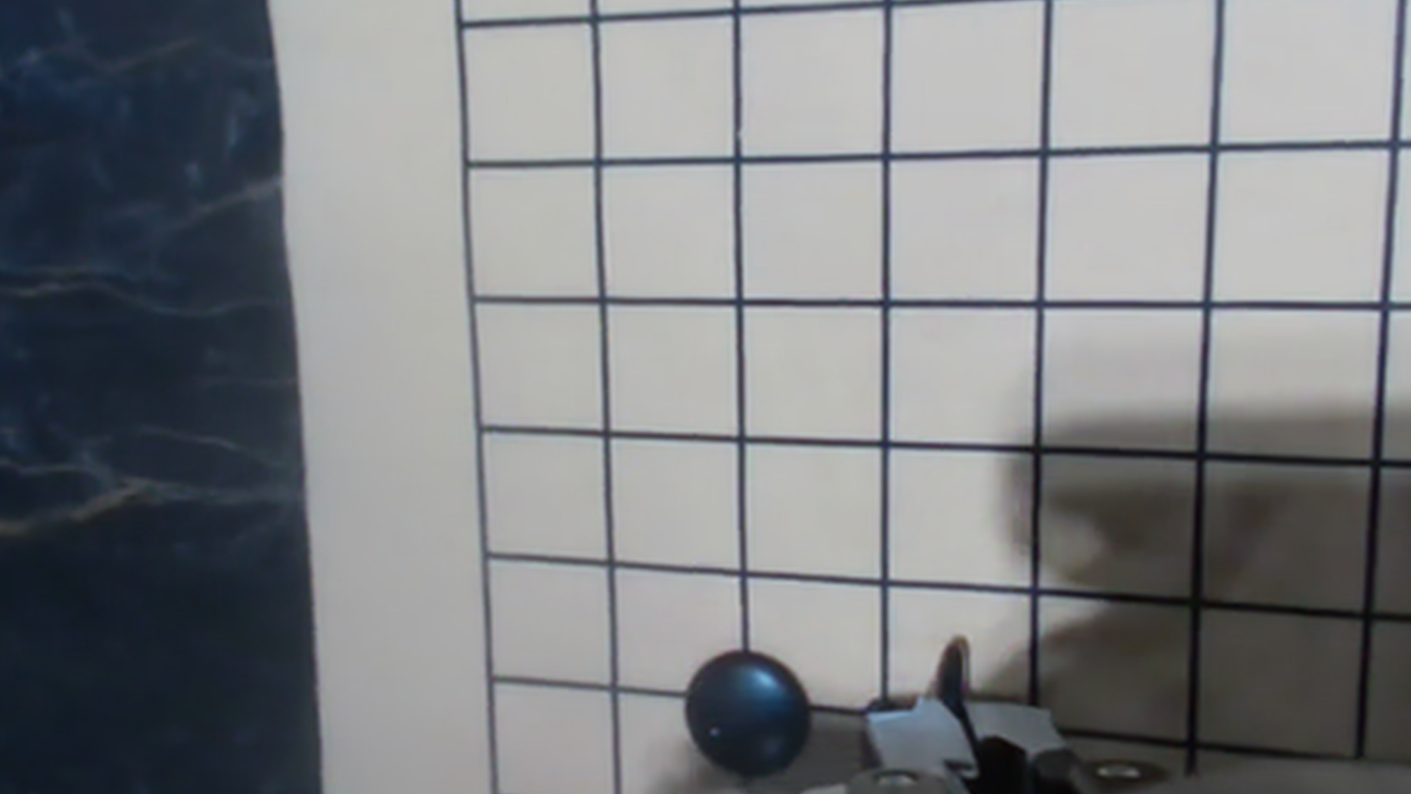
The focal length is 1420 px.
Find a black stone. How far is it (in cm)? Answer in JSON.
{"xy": [750, 701], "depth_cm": 23.8}
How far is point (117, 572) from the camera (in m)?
0.274
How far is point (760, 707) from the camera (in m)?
0.238
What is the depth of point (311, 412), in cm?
25.6
